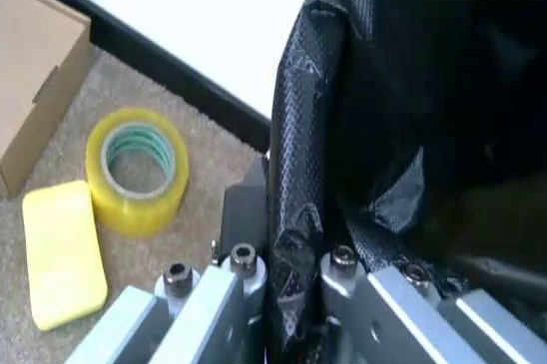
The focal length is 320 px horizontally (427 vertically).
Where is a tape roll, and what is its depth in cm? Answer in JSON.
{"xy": [131, 211], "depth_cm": 36.8}
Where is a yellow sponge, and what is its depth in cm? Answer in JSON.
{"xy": [69, 286], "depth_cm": 32.5}
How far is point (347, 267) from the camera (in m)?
0.095
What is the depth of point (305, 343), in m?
0.094
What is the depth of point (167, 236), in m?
0.410
